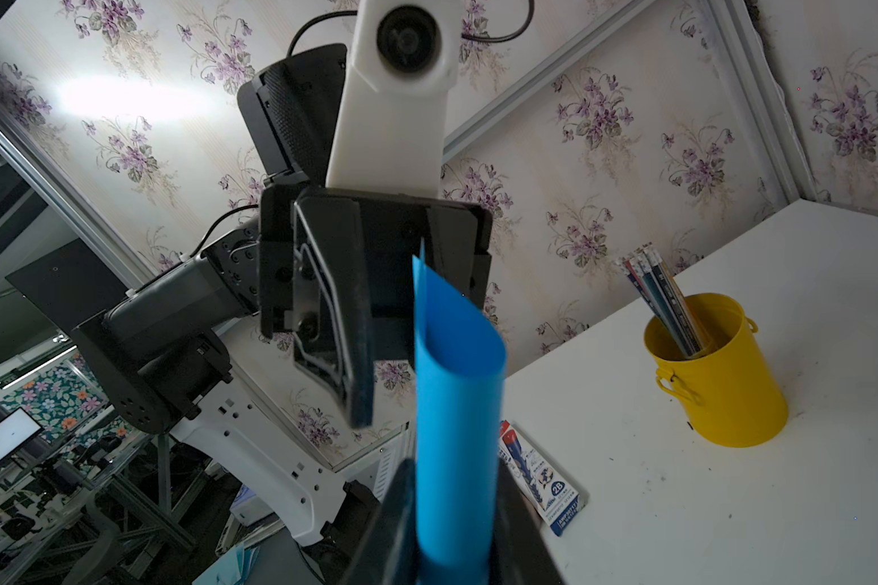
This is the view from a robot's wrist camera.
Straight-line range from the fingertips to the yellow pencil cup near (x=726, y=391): 380 mm.
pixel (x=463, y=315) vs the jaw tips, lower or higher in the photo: Higher.
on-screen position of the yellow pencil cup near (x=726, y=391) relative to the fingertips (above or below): Above.
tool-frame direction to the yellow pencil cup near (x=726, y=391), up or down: Down.
